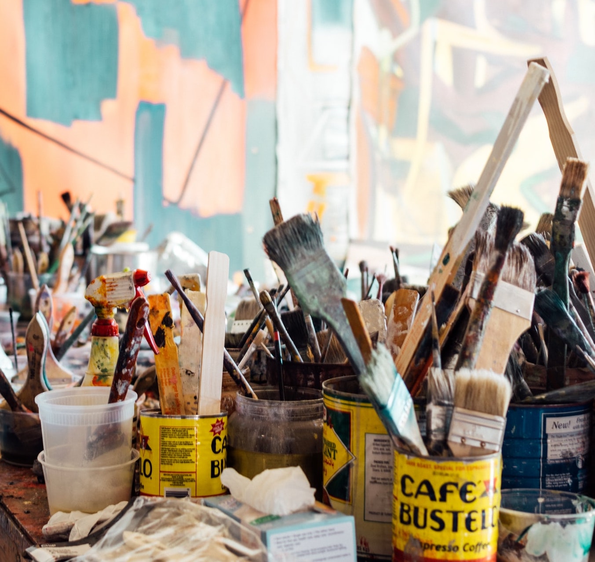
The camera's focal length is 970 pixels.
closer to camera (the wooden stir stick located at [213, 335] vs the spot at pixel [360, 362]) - The spot at pixel [360, 362].
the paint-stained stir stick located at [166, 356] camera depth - 1101 mm.
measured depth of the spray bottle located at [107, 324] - 1218 mm.
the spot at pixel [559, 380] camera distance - 1024 mm.
